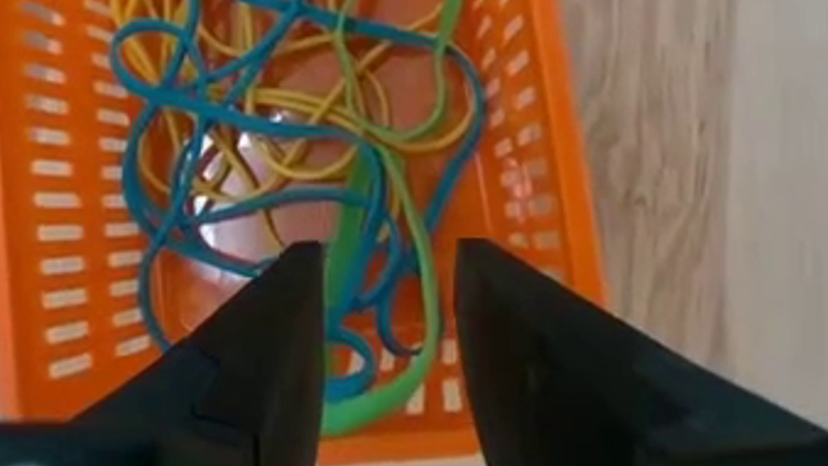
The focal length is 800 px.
(1) If the hand keeps moving straight where it points, how far until the fingertips are level with the bin @ (18, 84)? A rough figure will do.
Solution: 6 cm.
(2) do i go right to grab the bin @ (18, 84)?
Solution: No.
